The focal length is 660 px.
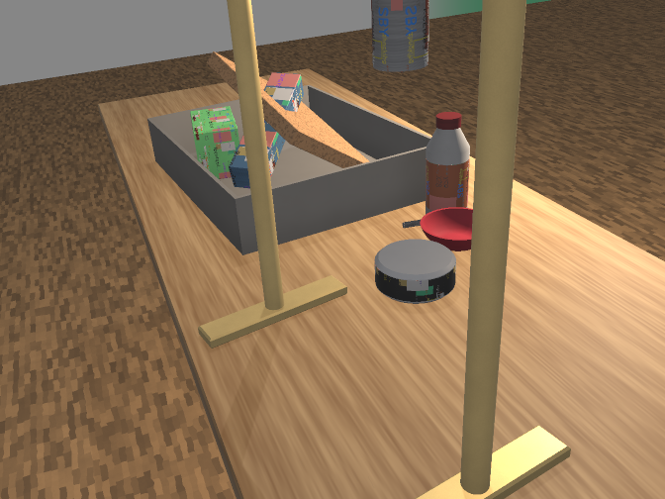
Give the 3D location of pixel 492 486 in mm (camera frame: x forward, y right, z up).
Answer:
(463, 110, -163)

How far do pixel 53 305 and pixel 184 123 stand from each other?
3.724 feet

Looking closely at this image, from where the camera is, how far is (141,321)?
1.889 m

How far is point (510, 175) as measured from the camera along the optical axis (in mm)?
349

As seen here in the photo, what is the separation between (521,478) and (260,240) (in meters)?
0.309

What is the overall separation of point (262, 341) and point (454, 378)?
0.612 feet

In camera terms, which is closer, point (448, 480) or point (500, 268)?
point (500, 268)

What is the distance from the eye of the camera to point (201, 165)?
0.870 metres

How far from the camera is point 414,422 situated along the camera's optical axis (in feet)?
1.765

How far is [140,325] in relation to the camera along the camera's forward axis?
1.872 m

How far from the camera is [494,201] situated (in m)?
0.353

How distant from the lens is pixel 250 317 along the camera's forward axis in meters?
0.662

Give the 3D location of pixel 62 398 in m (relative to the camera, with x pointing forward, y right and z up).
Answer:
(1.607, -0.665, -0.367)

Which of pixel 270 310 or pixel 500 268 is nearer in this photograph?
pixel 500 268

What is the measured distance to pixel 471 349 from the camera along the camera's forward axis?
0.404 meters

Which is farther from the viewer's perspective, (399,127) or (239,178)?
(399,127)

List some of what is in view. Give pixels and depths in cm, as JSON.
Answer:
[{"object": "bottle", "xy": [447, 164], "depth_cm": 80.8}, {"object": "can", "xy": [415, 270], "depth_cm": 67.9}, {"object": "box", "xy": [215, 139], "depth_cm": 98.7}]

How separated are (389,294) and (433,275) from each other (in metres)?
0.051
